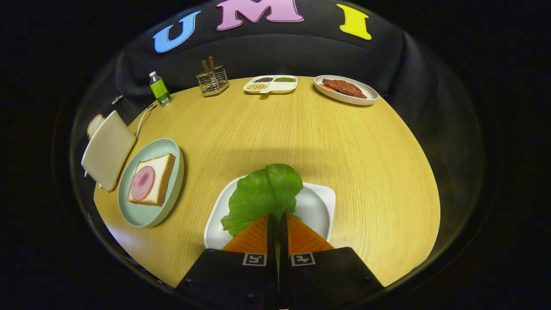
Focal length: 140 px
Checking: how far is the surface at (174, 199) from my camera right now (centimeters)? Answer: Estimated at 16.0 centimeters.
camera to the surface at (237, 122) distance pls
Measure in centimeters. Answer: The surface at (237, 122) sits about 28.1 centimeters away.
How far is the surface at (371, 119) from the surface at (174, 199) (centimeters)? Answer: It comes to 42.5 centimeters.
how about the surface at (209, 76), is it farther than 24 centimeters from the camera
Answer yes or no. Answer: yes
